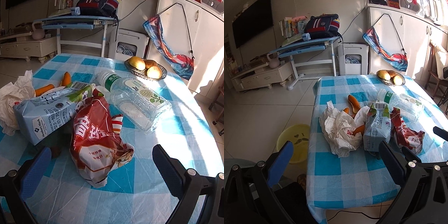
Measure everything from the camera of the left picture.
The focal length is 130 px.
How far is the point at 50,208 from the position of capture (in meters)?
0.10

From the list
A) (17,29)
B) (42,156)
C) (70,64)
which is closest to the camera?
(42,156)

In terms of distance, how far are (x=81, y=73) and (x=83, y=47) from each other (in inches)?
53.50

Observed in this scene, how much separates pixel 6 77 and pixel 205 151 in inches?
67.04

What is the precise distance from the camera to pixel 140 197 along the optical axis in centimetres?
13.0

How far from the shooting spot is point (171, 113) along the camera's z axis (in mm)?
262

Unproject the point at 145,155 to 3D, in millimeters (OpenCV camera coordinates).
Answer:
(54, 66, 181)

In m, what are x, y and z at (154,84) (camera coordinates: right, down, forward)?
(0.126, -0.079, 0.346)

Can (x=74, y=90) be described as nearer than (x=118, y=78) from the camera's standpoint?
Yes

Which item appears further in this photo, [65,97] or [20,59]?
[20,59]

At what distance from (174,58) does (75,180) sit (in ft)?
3.82

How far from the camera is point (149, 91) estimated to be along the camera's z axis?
8.32 inches

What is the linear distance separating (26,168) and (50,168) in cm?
9.0

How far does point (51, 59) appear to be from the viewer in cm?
38.1

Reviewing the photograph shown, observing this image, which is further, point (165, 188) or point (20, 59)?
point (20, 59)

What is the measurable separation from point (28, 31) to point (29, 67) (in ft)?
1.61

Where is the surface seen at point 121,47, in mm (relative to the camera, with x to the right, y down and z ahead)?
(105, -636, 1119)

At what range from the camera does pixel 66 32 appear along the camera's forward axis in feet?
4.23

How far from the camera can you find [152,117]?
190 mm

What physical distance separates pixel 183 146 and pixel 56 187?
21.8 cm

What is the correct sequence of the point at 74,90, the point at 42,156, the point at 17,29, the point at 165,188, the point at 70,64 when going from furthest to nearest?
the point at 17,29 > the point at 70,64 > the point at 74,90 > the point at 165,188 > the point at 42,156

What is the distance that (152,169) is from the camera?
0.16 meters

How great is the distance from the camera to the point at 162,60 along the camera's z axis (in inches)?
41.45
